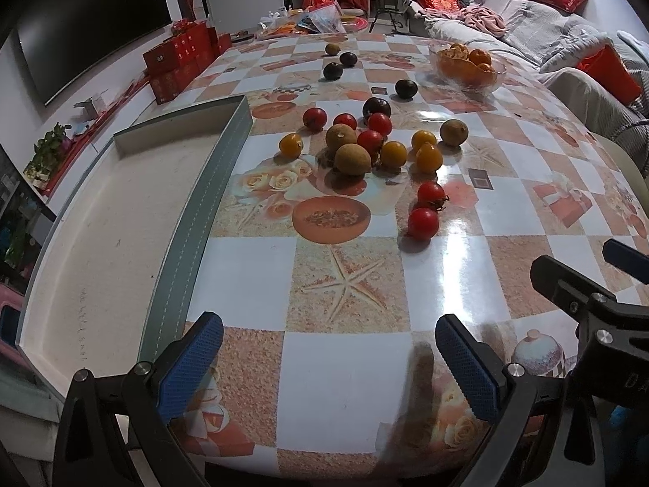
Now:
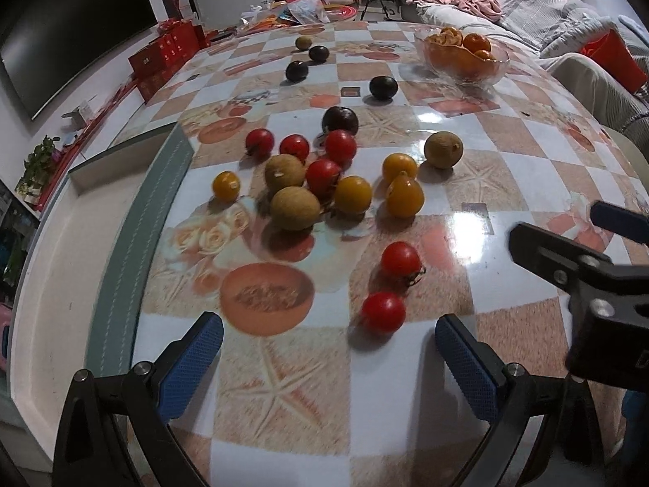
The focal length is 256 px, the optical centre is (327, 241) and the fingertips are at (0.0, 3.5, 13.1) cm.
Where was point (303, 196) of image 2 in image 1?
[361, 150]
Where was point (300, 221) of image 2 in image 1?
[359, 166]
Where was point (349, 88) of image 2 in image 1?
[377, 88]
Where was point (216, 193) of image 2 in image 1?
[282, 150]
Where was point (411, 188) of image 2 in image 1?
[434, 151]
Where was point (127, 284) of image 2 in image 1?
[204, 213]
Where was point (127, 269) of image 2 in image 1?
[204, 201]
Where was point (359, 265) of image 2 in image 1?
[400, 199]
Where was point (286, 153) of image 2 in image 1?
[343, 123]
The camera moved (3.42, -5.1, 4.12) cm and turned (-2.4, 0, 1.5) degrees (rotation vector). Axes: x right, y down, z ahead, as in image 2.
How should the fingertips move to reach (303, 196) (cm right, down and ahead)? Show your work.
Same point in image 1: (361, 150)
Lens distortion: too large to triangulate
Depth by eye ≈ 13.4 cm
Right of the camera = (x - centre x) × depth / focal length = (303 - 327) × 13.4 / 256 = -1.3 cm
Down from the camera = (y - centre y) × depth / focal length = (196 - 241) × 13.4 / 256 = -2.4 cm
From the fingertips = (right, down, depth) - fingertips = (-1.3, -2.4, 13.4) - (0.0, 3.5, 13.1) = (-1.3, -5.9, 0.3) cm
Between the fingers? no
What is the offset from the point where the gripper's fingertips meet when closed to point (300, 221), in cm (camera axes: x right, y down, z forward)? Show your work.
Same point in image 1: (359, 166)
Lens distortion: small
With the camera's turn undone = (359, 166) rotated by (2.4, 0, -1.5) degrees = (357, 153)
Disparity in y = 153 - 221 = -68 px
Pixels from centre = 153 - 241 = -88 px
Depth = (focal length × move down - pixels from centre × move ahead) / disparity = (256 × (-5.1) - (-88) × 4.12) / (-68) = (-1305.6 - (-362.56)) / (-68) = -943.04 / (-68) = 13.9 cm
Right of the camera = (x - centre x) × depth / focal length = (300 - 327) × 13.9 / 256 = -1.5 cm
Down from the camera = (y - centre y) × depth / focal length = (221 - 241) × 13.9 / 256 = -1.1 cm
From the fingertips = (right, down, depth) - fingertips = (-1.5, -1.1, 13.9) - (0.0, 3.5, 13.1) = (-1.5, -4.6, 0.8) cm
Between the fingers? no
